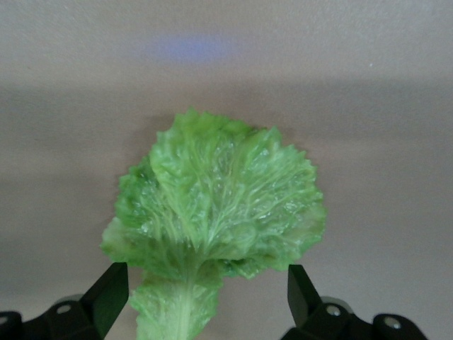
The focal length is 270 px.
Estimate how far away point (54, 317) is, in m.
0.100
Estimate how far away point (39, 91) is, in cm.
13.4
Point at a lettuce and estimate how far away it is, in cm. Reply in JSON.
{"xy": [222, 202], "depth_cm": 14.4}
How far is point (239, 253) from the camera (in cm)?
15.2
